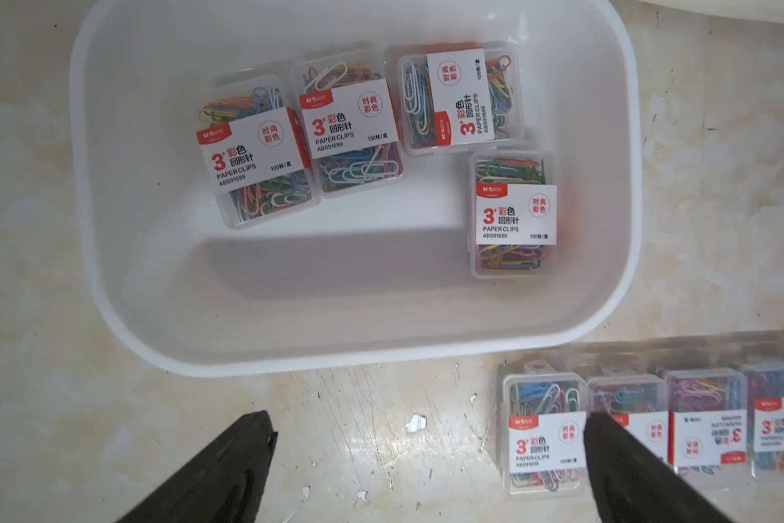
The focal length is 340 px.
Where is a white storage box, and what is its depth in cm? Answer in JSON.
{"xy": [91, 173], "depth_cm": 13.7}
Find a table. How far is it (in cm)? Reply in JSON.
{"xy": [387, 477], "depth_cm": 21.9}
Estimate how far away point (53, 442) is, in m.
0.20
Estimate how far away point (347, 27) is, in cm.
17.3
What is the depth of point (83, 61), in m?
0.14
